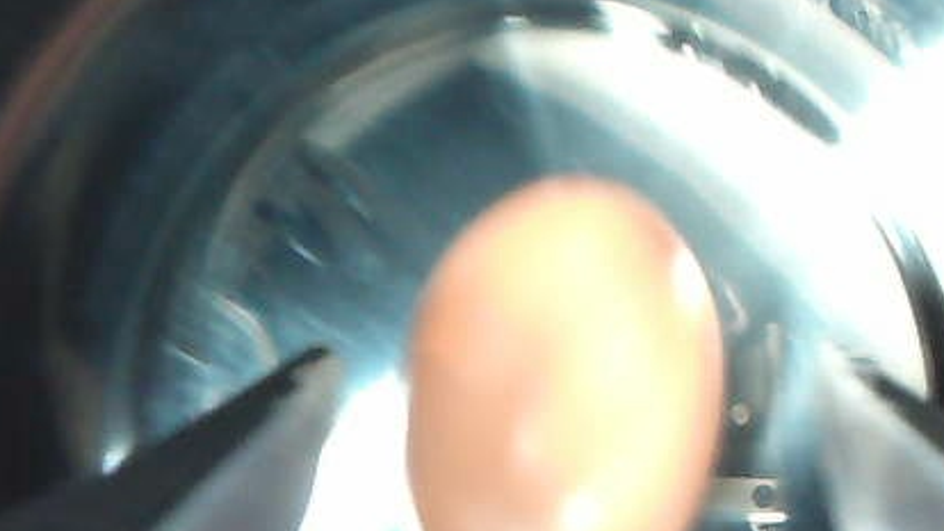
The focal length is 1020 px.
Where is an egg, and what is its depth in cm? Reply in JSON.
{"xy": [564, 336], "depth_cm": 11.8}
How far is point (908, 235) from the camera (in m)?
0.149
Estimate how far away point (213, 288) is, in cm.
16.0
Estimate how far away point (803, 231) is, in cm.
15.0
